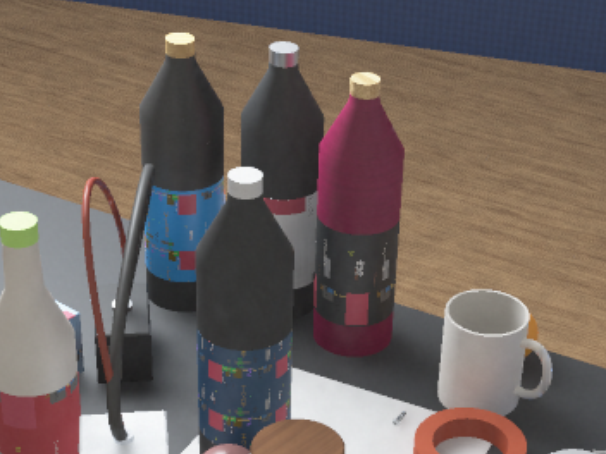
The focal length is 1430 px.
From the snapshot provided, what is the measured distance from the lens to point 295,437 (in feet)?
3.986

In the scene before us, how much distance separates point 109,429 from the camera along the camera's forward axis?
121.1 centimetres

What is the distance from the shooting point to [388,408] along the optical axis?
4.871 feet

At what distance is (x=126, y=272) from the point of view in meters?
1.234

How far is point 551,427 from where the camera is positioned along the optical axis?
4.799ft

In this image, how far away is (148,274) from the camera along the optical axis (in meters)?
1.636

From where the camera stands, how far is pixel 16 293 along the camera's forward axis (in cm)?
122.1

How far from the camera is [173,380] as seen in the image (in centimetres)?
152.1

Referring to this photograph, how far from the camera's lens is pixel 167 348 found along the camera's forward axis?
1.572m
